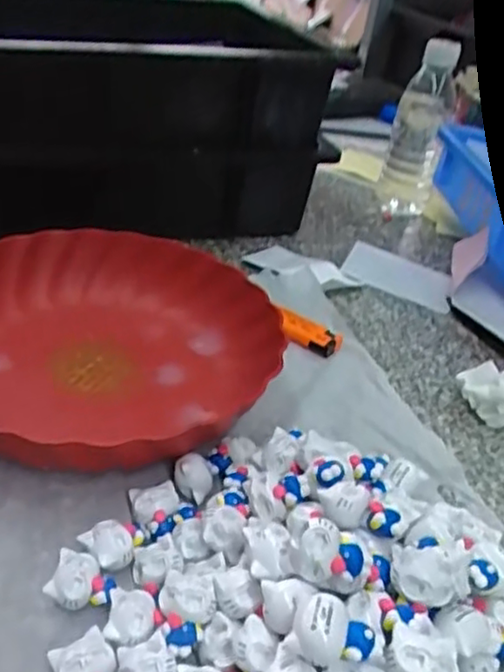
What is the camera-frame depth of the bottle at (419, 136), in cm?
72.6
